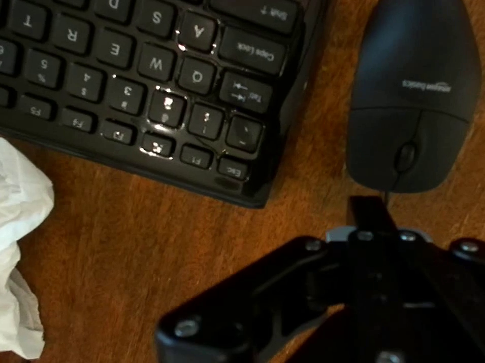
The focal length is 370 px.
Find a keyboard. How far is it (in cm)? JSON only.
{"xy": [170, 64], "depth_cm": 16.9}
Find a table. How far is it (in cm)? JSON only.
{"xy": [134, 251], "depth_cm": 22.3}
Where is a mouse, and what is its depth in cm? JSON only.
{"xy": [414, 79], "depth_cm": 16.7}
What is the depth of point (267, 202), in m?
0.215
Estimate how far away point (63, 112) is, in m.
0.173
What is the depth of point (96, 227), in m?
0.218
